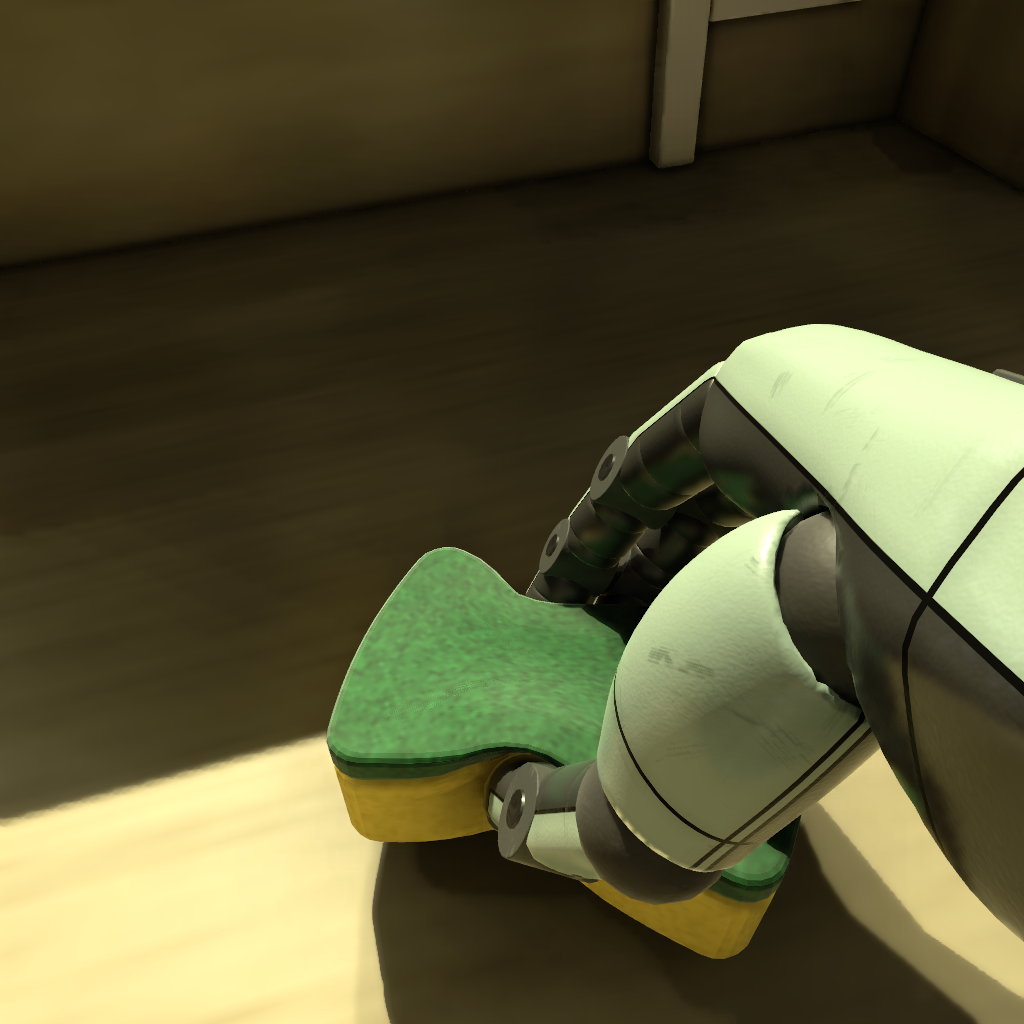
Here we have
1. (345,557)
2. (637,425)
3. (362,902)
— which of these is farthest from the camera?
(637,425)

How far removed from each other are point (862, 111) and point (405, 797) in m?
0.494

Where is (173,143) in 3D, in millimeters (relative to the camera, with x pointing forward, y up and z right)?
(399, 180, -166)

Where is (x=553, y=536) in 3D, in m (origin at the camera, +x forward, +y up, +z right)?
(0.194, -0.006, 0.010)

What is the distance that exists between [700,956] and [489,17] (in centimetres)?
40.8

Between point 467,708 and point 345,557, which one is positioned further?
point 345,557

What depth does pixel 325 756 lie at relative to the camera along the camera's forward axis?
0.214 meters

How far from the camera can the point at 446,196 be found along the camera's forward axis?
0.450 m

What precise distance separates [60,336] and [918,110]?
48.0 cm

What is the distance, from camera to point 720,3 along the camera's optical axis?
407 millimetres

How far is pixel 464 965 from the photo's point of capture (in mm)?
178

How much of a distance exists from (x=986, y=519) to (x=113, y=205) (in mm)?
447

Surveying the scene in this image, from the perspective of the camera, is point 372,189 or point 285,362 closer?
point 285,362

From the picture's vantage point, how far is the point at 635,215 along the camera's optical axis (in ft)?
1.387

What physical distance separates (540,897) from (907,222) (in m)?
0.369

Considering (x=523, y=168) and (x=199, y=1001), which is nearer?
(x=199, y=1001)

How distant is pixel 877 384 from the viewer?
0.093 m

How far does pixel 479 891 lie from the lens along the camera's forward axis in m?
0.188

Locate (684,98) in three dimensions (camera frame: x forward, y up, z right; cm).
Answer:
(43.5, 22.1, 9.2)

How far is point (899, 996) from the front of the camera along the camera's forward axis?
0.169 meters

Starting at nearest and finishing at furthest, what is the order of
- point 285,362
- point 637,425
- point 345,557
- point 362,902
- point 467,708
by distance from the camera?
point 467,708 → point 362,902 → point 345,557 → point 637,425 → point 285,362

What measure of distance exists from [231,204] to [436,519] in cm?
25.4

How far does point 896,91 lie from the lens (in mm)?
484
